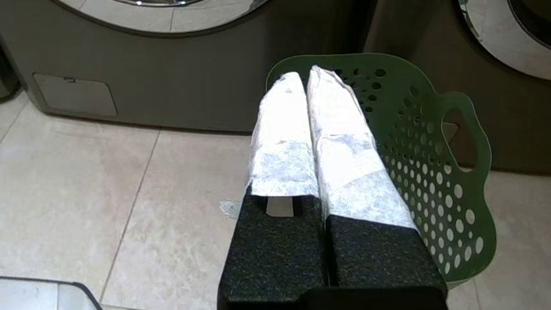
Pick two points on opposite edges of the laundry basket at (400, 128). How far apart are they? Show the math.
Real size: about 36.4 cm
Edge pixels: (333, 55), (495, 232)
Apparent size = sqrt((495 - 333)^2 + (232 - 55)^2) = 240 px
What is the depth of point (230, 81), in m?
0.856
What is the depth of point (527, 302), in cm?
77.3
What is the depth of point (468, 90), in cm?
79.2
